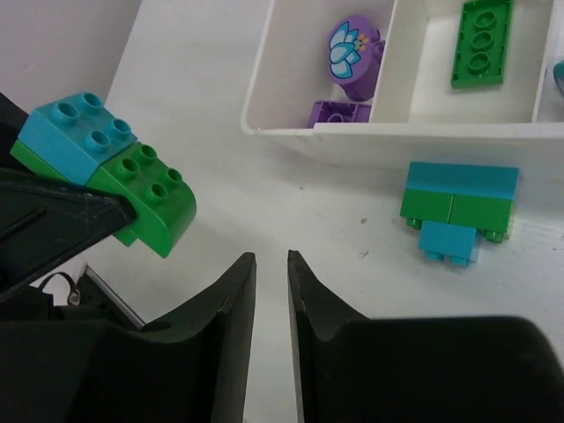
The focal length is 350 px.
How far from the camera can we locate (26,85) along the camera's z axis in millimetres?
571

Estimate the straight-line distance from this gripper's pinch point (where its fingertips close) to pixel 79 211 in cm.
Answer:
8.6

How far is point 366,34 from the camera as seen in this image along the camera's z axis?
27.2 centimetres

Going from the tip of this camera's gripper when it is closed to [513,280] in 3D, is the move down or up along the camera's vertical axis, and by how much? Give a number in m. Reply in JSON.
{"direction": "down", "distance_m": 0.023}

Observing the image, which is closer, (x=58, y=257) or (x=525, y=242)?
(x=58, y=257)

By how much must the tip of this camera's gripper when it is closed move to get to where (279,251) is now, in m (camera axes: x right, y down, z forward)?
(0.002, 0.016, 0.175)

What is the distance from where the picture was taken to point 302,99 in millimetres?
293

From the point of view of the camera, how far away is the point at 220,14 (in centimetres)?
45.0

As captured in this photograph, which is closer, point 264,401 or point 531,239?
point 531,239

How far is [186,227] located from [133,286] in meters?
0.321

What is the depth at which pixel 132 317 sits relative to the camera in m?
0.433

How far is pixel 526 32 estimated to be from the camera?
23.3 cm

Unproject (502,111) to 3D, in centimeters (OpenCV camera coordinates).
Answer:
(14.8, -6.9, 23.2)

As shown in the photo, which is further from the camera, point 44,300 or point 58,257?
point 44,300

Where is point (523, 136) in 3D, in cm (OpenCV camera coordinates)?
(10.2, -3.3, 14.7)

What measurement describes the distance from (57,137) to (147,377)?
13.7cm

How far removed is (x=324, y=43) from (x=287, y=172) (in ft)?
0.389

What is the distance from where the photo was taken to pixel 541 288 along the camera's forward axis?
208 millimetres

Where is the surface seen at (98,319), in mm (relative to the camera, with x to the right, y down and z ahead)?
(-227, 129, 422)

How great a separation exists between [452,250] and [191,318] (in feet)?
0.596

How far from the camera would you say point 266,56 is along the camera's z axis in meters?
0.259

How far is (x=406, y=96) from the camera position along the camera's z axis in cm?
26.0

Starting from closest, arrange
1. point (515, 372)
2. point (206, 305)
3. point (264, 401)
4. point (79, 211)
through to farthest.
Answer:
point (515, 372), point (206, 305), point (79, 211), point (264, 401)

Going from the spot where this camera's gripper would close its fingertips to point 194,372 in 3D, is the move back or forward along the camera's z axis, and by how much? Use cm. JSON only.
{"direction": "back", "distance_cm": 9.9}

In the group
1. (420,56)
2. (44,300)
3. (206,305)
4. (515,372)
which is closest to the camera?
(515,372)

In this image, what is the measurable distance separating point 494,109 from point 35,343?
10.87 inches

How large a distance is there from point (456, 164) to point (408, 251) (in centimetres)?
7.3
